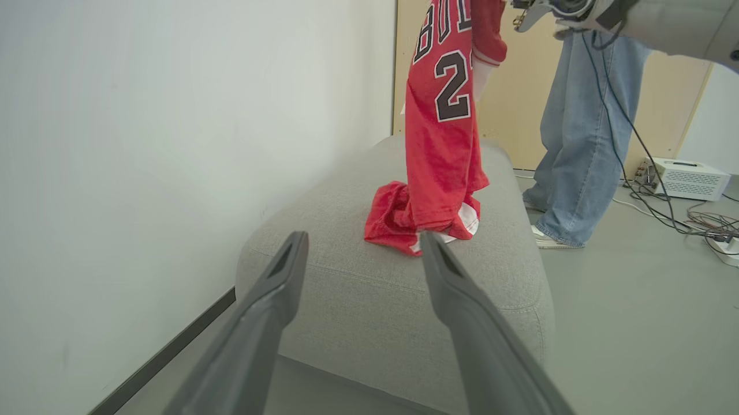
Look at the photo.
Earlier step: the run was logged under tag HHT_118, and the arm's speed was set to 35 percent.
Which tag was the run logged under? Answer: HHT_118
Which is farther out, the person seen at [577, 127] or the box seen at [683, 176]? Answer: The box
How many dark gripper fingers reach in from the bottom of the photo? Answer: Two fingers
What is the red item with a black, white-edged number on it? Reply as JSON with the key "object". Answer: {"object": "sports jersey"}
Assess if pixel [134, 55] is at a larger distance from the camera than pixel [290, 81]. Reply YES or NO. Answer: NO
Can you measure the person seen at [577, 127] to the box seen at [683, 176]? Answer: 127 cm
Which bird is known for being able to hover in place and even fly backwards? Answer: The hummingbird can hover and fly backwards.
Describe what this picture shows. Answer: A red Bulls jersey is held up over a grey padded seat beside a white wall, with two gripper fingers in front and a person in blue jeans standing behind.
I'm wondering how far pixel [351, 228] is from pixel [290, 81]. Answer: 70 cm
